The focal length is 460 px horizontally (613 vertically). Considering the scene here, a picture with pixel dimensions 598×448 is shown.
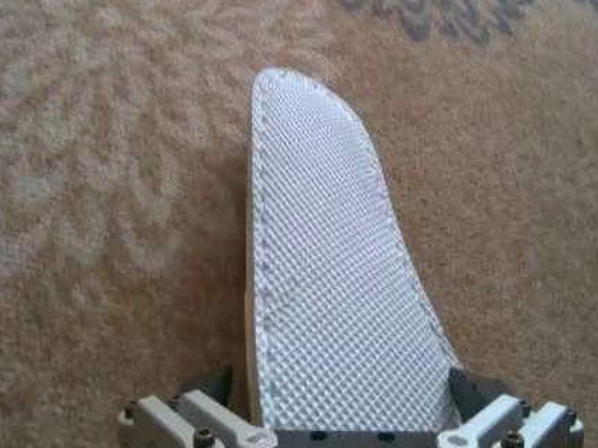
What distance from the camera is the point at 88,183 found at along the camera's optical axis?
0.856 feet

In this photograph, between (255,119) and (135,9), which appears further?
(135,9)

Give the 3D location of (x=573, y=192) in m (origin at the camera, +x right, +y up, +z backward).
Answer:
(0.197, 0.017, -0.320)

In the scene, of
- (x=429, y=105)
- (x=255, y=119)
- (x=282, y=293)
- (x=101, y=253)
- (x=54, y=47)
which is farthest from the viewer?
(x=429, y=105)

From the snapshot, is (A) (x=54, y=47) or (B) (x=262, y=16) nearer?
(A) (x=54, y=47)

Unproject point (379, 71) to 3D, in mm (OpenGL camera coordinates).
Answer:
(62, 88, -352)

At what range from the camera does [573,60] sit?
40.8 centimetres

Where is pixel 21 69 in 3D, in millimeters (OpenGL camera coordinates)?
(-173, 72, -295)

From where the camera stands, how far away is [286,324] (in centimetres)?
20.9

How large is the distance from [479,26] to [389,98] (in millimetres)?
135

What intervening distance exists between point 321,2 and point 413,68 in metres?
0.09

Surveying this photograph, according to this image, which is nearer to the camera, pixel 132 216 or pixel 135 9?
pixel 132 216

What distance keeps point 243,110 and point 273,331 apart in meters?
0.14

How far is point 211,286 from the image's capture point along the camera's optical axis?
0.791 ft

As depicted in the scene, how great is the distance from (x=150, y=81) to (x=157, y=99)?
0.046 ft

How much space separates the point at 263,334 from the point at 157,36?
0.21 metres

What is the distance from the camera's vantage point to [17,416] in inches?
7.78

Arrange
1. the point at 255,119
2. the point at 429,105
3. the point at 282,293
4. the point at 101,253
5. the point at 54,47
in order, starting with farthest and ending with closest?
the point at 429,105 → the point at 54,47 → the point at 255,119 → the point at 101,253 → the point at 282,293

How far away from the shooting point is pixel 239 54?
1.102ft

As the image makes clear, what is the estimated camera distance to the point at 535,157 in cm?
33.2

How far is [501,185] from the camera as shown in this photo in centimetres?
31.2

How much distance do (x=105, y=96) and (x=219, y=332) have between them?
146 mm

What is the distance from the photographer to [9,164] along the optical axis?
0.26 m
